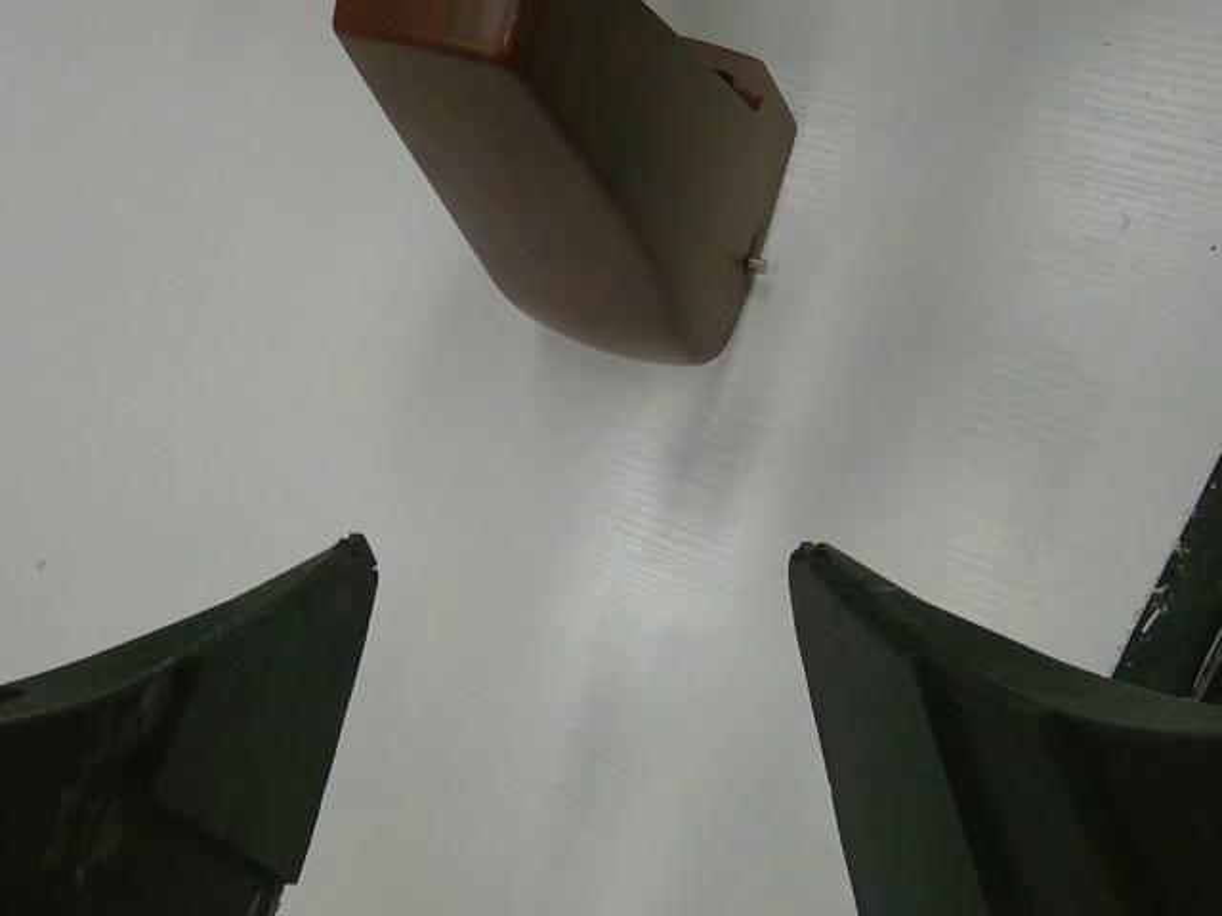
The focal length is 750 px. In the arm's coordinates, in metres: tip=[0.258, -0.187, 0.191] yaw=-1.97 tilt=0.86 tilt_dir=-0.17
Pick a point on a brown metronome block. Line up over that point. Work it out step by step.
Brown metronome block: pixel (604, 153)
Going straight down, the gripper lands at: (704, 494)
Offset right in the picture: about 0.000 m
Offset up in the picture: about 0.084 m
Picture right, in the arm's axes = (cos(yaw), sin(yaw)) = (cos(-1.97), sin(-1.97)) = (-0.389, -0.921)
Picture up, in the arm's axes = (-sin(yaw), cos(yaw)) = (0.921, -0.389)
Move = offset right * picture right + offset up * picture up = 0.000 * (-0.389, -0.921) + 0.084 * (0.921, -0.389) = (0.077, -0.033) m
Target = tip + move = (0.258, -0.187) + (0.077, -0.033) = (0.335, -0.220) m
Distance to move = sqrt(0.077^2 + (-0.033)^2) = 0.084 m
Lined up before moving (within 0.02 m)? 0.084 >= 0.02, so no
